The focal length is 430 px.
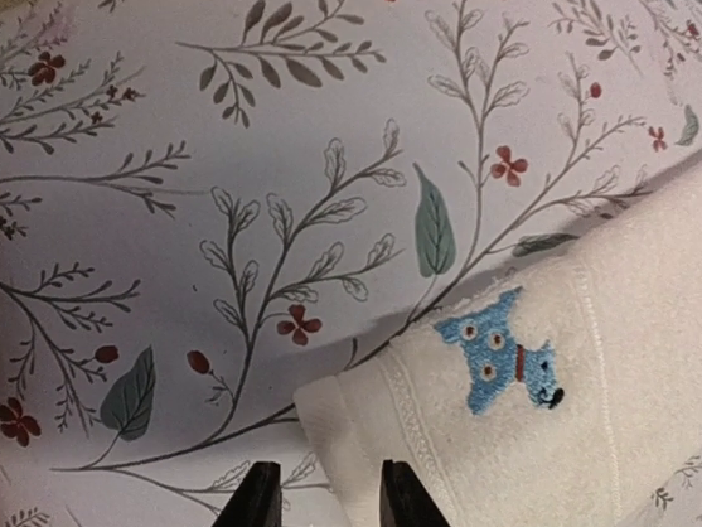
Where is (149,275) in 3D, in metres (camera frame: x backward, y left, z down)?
(-0.121, 0.061, 0.004)

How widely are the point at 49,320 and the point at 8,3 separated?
0.121 metres

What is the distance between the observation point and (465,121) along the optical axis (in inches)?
5.33

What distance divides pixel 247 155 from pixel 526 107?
0.098 meters

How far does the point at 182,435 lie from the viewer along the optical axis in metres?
0.122

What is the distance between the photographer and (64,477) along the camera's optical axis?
115mm

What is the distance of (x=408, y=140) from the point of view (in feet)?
0.435

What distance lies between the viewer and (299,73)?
0.128 m

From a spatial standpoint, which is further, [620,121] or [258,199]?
[620,121]

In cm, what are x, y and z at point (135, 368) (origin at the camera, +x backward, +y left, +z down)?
(-12.0, 6.7, 3.3)

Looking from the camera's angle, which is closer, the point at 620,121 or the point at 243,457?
the point at 243,457

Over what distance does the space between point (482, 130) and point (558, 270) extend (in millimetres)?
55

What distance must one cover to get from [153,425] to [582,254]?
159mm

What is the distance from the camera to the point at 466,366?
0.130m

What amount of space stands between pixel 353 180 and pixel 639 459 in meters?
0.171

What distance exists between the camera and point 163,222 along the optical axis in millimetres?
122

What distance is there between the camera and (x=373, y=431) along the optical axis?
12.5cm

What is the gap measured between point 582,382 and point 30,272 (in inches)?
7.80

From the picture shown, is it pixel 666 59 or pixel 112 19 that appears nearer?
pixel 112 19

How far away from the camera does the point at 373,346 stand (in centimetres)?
13.1

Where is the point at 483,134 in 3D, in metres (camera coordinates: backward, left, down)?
(-0.136, -0.045, -0.043)
